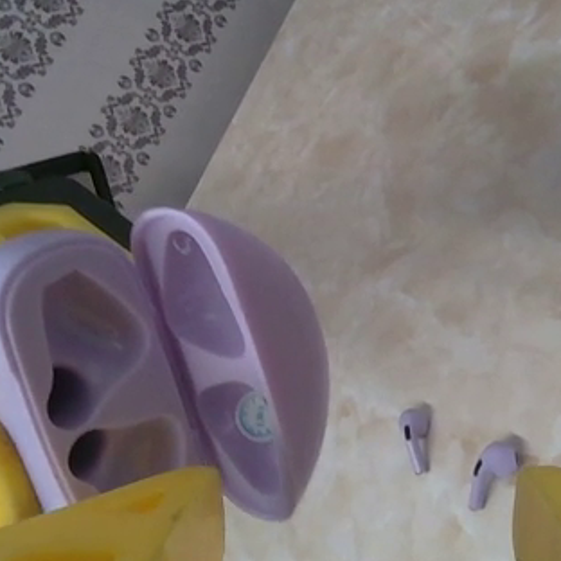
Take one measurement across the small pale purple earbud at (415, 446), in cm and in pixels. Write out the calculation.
Physical size ~ 3.2 cm
Edges: (415, 407), (415, 473)
Size in pixels = 473 - 407 = 66 px
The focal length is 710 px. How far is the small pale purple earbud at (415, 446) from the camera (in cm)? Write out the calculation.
Depth = focal length * physical size / size in pixels = 710 * 3.2 / 66 = 34.4 cm
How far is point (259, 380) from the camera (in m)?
0.10
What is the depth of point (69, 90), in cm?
71.2
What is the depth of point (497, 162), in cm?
41.6
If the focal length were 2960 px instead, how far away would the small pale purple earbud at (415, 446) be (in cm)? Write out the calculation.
Depth = focal length * physical size / size in pixels = 2960 * 3.2 / 66 = 143.5 cm
